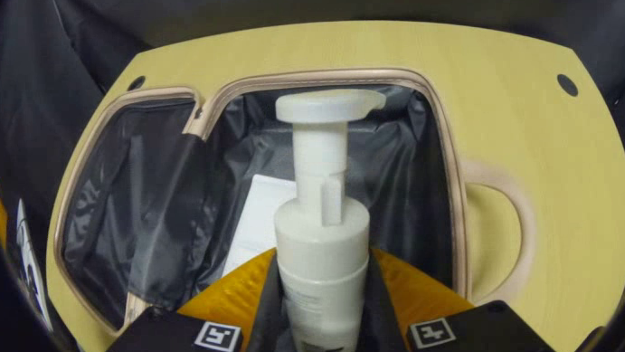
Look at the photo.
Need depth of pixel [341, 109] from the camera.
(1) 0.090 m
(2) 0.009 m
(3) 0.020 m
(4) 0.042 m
1
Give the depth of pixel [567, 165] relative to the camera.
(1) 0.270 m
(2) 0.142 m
1
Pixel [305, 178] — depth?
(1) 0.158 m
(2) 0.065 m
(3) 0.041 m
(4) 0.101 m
4
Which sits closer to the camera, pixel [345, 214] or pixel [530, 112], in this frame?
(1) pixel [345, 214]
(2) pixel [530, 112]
1
